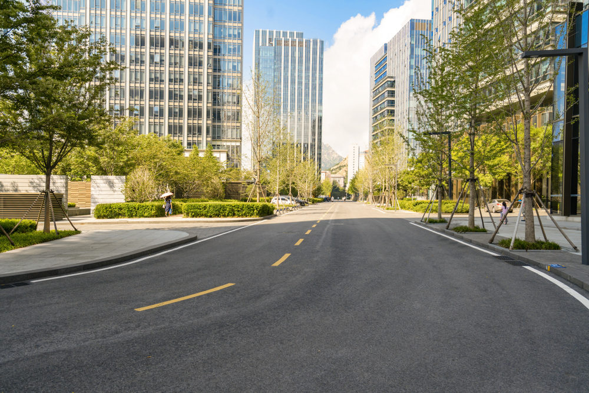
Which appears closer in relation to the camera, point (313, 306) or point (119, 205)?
point (313, 306)

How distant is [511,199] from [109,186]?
163ft

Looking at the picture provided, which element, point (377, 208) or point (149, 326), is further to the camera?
point (377, 208)

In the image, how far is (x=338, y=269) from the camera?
8648 mm

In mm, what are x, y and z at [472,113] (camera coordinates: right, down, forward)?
(8248, -3857, 17797)

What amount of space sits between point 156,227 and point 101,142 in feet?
21.0

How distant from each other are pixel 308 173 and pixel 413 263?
68.3 meters

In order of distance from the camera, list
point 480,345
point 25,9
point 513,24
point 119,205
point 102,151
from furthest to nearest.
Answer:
point 102,151
point 119,205
point 513,24
point 25,9
point 480,345

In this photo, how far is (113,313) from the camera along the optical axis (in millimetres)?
5355

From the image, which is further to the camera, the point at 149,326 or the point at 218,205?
the point at 218,205

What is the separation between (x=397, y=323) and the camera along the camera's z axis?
4.94 m

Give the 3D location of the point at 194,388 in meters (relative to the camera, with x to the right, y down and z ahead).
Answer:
(-0.84, 1.61, 3.22)

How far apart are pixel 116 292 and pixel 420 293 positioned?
5203 mm

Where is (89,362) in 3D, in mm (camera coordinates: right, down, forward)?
(-1993, 1613, 3721)

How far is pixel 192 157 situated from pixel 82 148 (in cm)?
2426

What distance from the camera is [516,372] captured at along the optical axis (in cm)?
356

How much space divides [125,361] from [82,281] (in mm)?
4451

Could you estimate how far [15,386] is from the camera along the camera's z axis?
326 cm

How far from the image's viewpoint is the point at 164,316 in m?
5.18

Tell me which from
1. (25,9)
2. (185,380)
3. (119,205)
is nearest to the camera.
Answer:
(185,380)

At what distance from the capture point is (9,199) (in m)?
24.1

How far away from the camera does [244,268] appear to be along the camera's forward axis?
873 cm

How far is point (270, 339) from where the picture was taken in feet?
14.2
